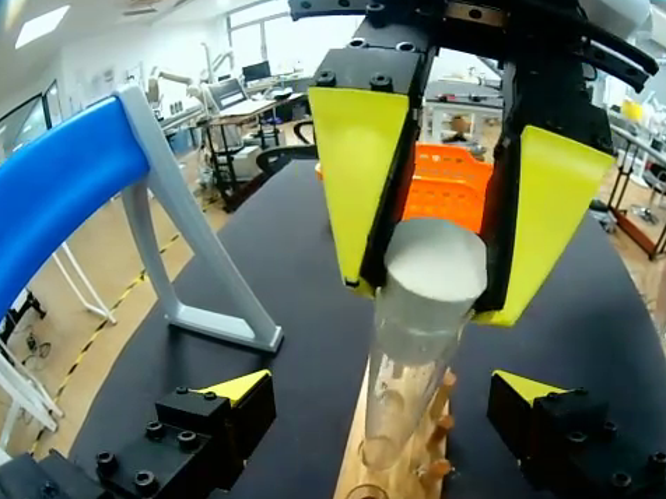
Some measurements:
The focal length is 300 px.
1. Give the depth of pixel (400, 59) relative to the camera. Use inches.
Roughly 3.1 in from the viewpoint.
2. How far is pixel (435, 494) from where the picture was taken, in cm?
Roughly 14.8 cm from the viewpoint.
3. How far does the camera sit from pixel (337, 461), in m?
The camera is 0.194 m from pixel (337, 461).
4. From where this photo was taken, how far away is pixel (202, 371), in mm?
I'd estimate 278 mm.
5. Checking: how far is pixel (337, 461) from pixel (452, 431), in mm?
98 mm
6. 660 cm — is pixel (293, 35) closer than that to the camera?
Yes.
